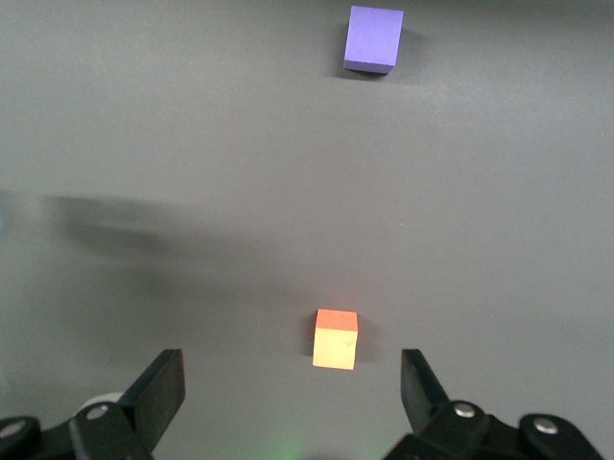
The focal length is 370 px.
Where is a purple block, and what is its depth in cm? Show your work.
Position in the image: (374, 33)
Endpoints: (348, 36), (398, 43)
Apparent size = √((398 - 348)² + (43 - 36)²) = 50 px
Real size ≈ 5.9 cm
Depth = focal length · real size / apparent size = 370 · 5.9 / 50 = 43.7 cm
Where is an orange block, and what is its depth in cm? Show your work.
Position in the image: (336, 326)
Endpoints: (333, 367), (338, 310)
Apparent size = √((338 - 333)² + (367 - 310)²) = 57 px
Real size ≈ 8.2 cm
Depth = focal length · real size / apparent size = 370 · 8.2 / 57 = 53.2 cm
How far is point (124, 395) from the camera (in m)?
0.119
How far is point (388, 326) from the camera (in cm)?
57.8
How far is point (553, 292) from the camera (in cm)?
54.4
